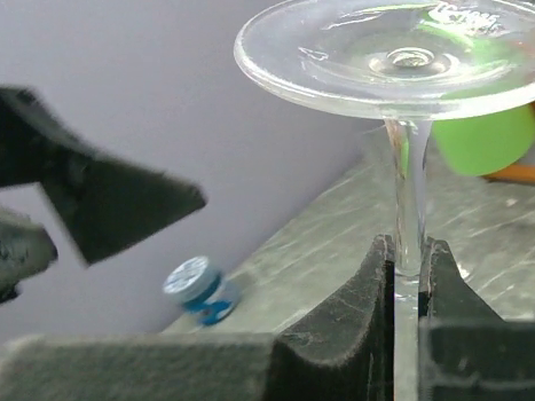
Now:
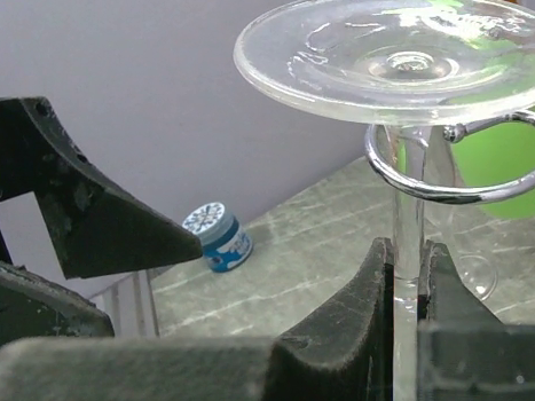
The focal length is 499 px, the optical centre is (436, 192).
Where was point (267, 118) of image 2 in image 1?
[229, 170]
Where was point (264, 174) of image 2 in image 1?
[234, 225]
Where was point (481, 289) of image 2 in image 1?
[470, 268]
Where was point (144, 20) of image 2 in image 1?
[99, 93]
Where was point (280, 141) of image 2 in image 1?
[245, 190]
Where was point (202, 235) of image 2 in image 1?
[187, 290]
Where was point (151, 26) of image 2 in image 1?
[106, 99]
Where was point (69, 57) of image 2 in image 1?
hidden
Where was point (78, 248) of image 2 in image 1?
moved
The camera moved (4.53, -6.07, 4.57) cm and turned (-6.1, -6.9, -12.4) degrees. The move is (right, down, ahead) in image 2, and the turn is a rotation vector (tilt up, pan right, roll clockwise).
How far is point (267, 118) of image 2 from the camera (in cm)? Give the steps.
Same point in image 1: (229, 170)
Lens distortion: small
Corrected for the turn = (229, 170) rotated by (6.1, 6.9, 12.4) degrees = (308, 82)
Shift in x = 308 − 267 = 41 px
Pixels from centre = 308 − 436 = -128 px
Depth = (focal length × move right − pixels from centre × move ahead) / shift = (499 × 4.53 − (-128) × 4.57) / 41 = (2260.47 − (-584.96)) / 41 = 2845.43 / 41 = 69.4 cm
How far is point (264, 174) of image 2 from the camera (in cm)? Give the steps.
Same point in image 1: (234, 225)
Lens distortion: small
Corrected for the turn = (234, 225) rotated by (6.1, 6.9, 12.4) degrees = (303, 136)
Shift in x = 303 − 264 = 39 px
Pixels from centre = 303 − 436 = -133 px
Depth = (focal length × move right − pixels from centre × move ahead) / shift = (499 × 4.53 − (-133) × 4.57) / 39 = (2260.47 − (-607.81)) / 39 = 2868.28 / 39 = 73.5 cm
